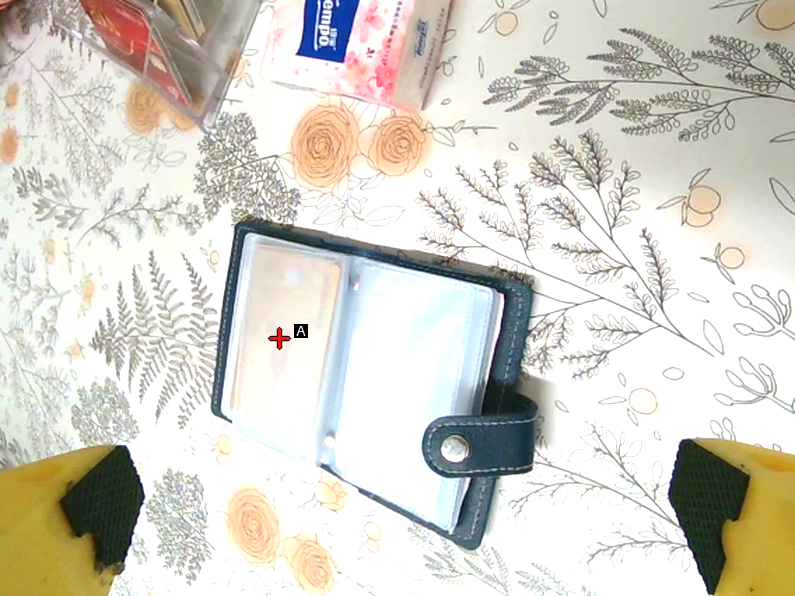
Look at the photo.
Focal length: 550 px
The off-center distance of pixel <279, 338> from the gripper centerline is 57 millimeters left.
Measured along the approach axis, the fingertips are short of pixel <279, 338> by 147 millimeters.
